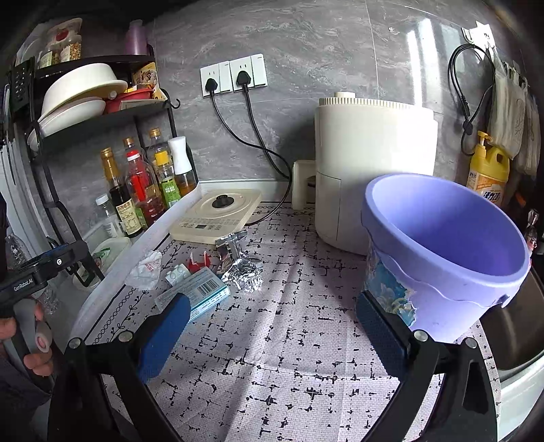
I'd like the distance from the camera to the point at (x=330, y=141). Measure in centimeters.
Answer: 26.9 centimeters
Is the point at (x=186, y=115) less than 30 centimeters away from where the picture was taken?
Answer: no
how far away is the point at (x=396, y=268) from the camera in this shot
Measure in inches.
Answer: 5.1 inches
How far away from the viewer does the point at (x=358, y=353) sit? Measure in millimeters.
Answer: 205 millimeters
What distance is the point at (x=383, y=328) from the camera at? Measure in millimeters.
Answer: 76 millimeters
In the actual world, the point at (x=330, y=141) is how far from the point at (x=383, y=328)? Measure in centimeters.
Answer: 26.1 centimeters
